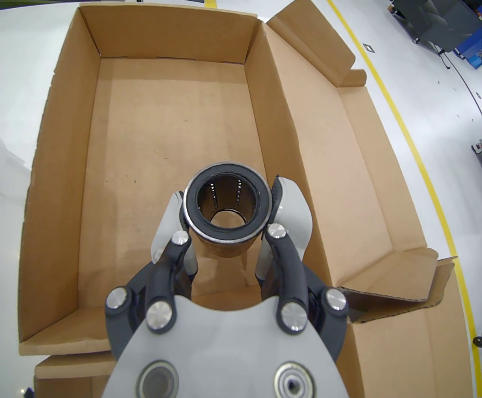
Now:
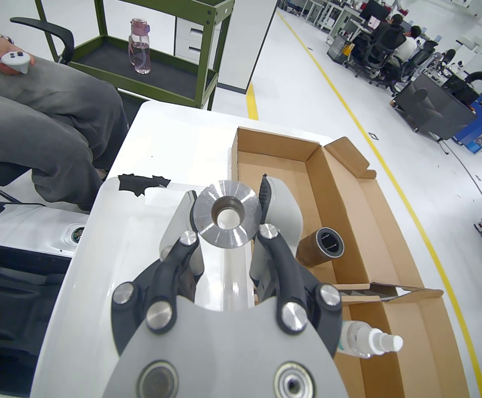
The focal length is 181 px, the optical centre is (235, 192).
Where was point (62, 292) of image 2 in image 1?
out of view
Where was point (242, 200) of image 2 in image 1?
moved
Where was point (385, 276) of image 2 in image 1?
[370, 244]
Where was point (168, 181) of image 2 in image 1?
out of view
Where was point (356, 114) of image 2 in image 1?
[348, 20]
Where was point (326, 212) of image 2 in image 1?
[271, 147]
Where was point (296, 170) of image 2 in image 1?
[226, 81]
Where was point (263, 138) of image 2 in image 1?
[141, 19]
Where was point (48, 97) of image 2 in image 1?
out of view
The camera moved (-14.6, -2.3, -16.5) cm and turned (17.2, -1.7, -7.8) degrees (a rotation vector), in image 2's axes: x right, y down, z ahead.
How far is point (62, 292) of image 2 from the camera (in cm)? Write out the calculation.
Match in image 1: out of view, so can't triangulate
Depth by eye ≈ 16.5 cm
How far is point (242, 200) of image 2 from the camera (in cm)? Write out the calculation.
Match in image 1: it moved, so can't triangulate
Depth by eye ≈ 11.4 cm
